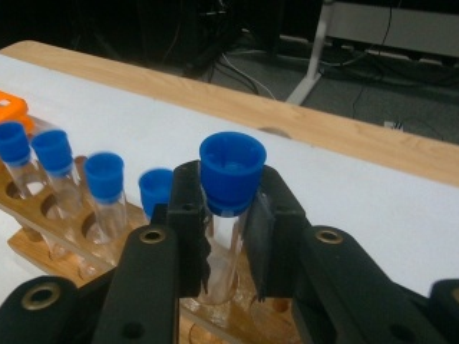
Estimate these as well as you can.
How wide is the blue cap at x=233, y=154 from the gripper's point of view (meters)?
0.013
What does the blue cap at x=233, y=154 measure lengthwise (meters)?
0.020
